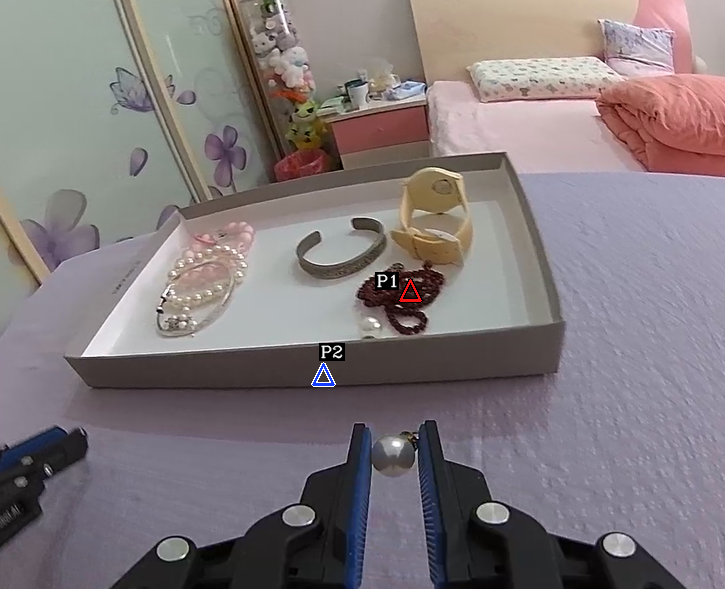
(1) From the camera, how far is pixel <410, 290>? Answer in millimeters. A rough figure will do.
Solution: approximately 246 mm
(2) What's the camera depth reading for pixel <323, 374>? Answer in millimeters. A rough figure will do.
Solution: approximately 203 mm
